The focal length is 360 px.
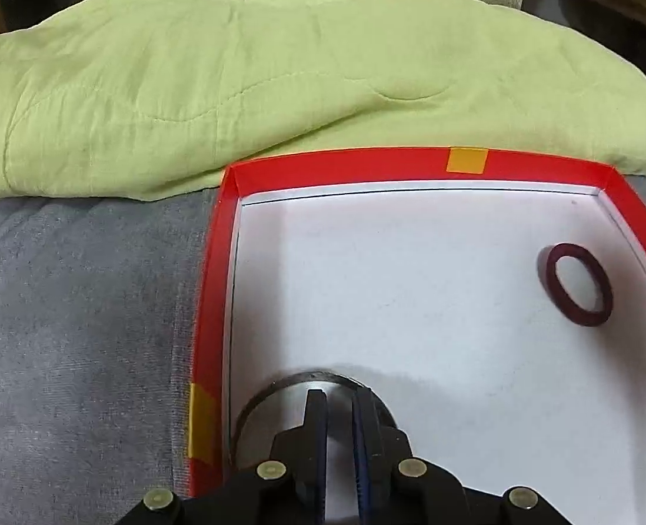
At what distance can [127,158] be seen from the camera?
0.622 ft

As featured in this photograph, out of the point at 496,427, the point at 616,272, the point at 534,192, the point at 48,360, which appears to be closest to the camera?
the point at 496,427

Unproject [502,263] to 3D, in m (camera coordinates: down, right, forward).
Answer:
(-0.001, 0.092, 0.171)

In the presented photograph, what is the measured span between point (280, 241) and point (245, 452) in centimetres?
10.4

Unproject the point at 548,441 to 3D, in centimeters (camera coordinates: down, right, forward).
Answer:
(7.0, 9.2, 11.3)

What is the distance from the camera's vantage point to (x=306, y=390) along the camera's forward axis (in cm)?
13.3

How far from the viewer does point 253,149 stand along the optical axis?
0.680ft

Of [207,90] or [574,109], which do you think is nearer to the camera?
[207,90]

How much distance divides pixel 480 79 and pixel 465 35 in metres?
0.055

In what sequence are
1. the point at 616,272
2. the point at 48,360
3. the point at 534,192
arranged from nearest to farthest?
1. the point at 48,360
2. the point at 616,272
3. the point at 534,192

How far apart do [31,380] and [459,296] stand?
225 mm

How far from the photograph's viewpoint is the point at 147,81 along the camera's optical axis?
0.187 metres

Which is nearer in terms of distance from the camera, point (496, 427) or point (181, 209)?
point (496, 427)

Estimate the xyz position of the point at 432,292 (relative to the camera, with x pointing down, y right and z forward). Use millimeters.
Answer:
(13, 50, 162)

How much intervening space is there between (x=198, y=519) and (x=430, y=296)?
13.2cm

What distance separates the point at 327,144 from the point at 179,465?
19.1cm

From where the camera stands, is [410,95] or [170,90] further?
[410,95]

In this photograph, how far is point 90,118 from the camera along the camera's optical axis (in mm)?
173

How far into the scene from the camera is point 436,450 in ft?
0.380

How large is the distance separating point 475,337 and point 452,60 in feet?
0.670

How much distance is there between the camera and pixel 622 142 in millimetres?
219

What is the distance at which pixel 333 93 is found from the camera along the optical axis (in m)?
0.206

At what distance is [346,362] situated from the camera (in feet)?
0.462
